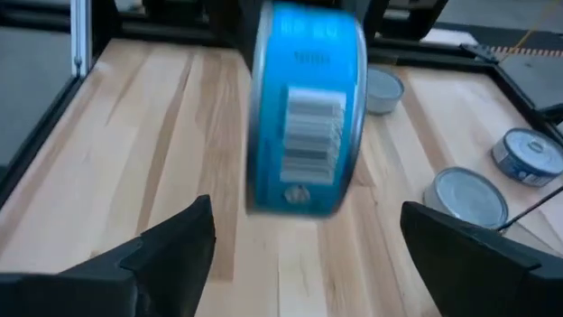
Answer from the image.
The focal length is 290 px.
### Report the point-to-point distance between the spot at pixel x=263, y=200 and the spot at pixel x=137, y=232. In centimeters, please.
About 24.2 centimeters apart.

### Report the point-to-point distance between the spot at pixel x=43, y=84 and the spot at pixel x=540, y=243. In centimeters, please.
About 64.6 centimeters apart.

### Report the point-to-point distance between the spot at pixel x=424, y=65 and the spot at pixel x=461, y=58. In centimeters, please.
About 9.7 centimeters apart.

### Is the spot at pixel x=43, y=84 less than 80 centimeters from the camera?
Yes

